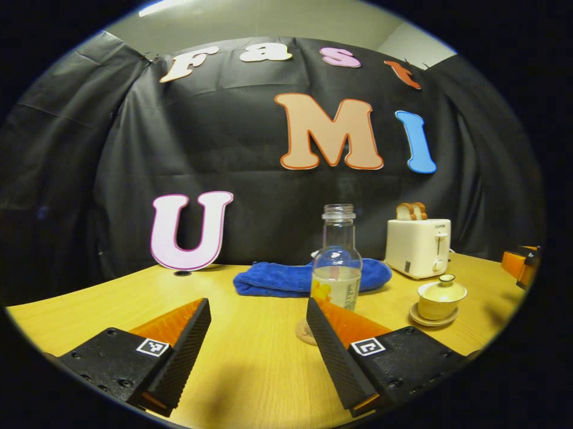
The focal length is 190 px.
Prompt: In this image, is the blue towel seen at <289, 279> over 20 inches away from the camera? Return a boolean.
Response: false

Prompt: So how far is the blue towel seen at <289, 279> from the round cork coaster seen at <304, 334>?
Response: approx. 7.1 inches

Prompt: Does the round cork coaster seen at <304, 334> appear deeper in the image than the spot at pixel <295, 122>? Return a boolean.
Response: false

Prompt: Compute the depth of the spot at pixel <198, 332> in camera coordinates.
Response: approx. 3.6 inches

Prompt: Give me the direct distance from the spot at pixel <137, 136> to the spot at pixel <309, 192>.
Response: approx. 27.8 inches

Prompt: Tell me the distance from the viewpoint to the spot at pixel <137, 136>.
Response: approx. 20.6 inches

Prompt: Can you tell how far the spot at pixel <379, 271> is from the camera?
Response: approx. 13.7 inches

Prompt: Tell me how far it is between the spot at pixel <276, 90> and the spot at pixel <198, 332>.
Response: approx. 29.2 inches

